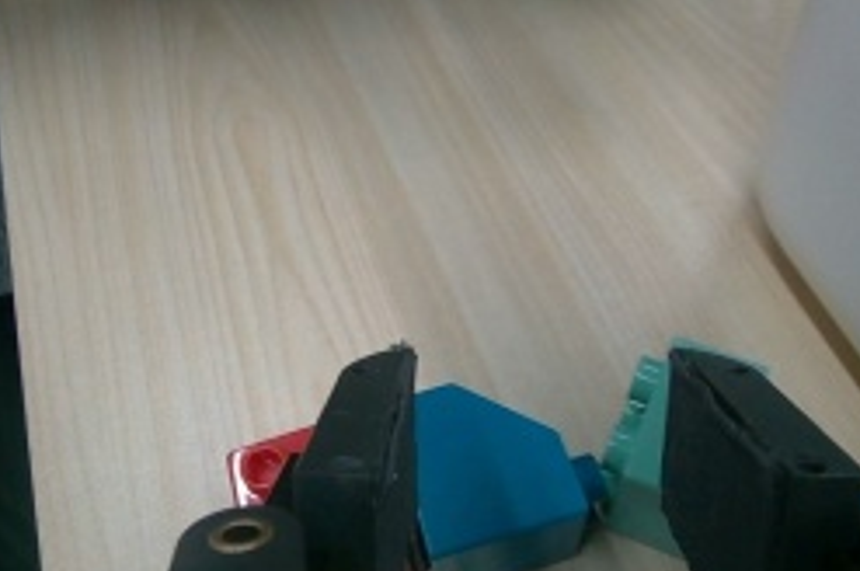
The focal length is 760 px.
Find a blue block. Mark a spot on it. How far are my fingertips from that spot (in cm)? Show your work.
Where the fingertips would meet: at (535, 402), depth: about 11.2 cm
Blue block: at (506, 506), depth: about 13.1 cm
Ahead = object depth - fingertip depth = 13.1 - 11.2 = 1.9 cm
Right of the fingertips: about -0.3 cm
Down from the fingertips: about 1.9 cm
Total distance = sqrt(ahead^2 + right^2 + down^2) = sqrt(1.9^2 + (-0.3)^2 + 1.9^2) = 2.7 cm
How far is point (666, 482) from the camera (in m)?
0.100
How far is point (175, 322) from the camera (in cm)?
19.0
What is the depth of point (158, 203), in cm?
21.1
